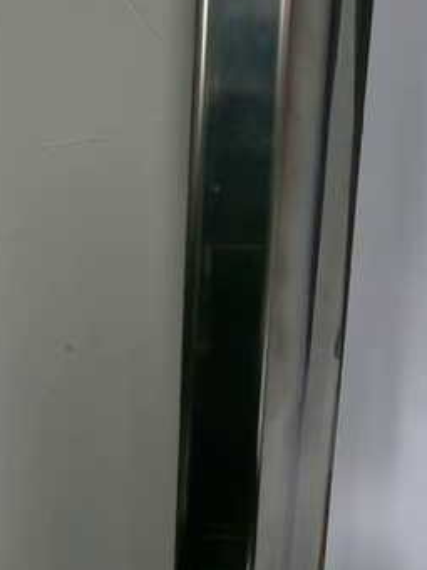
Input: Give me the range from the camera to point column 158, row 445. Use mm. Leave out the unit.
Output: 128
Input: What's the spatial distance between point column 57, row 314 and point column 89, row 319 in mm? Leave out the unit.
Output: 6
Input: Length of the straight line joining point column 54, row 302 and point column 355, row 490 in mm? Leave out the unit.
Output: 66
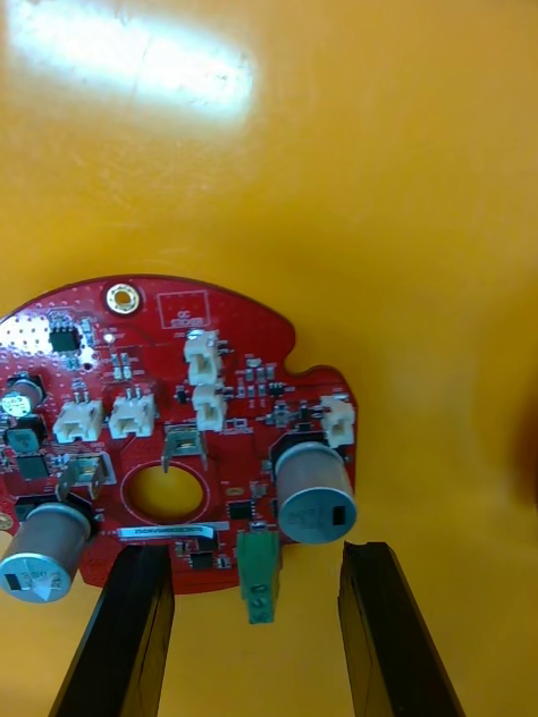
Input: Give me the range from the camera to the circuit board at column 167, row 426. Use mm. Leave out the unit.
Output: 101
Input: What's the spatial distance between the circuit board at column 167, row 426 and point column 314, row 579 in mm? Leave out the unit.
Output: 64
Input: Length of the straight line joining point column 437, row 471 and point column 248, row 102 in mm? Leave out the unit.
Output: 98
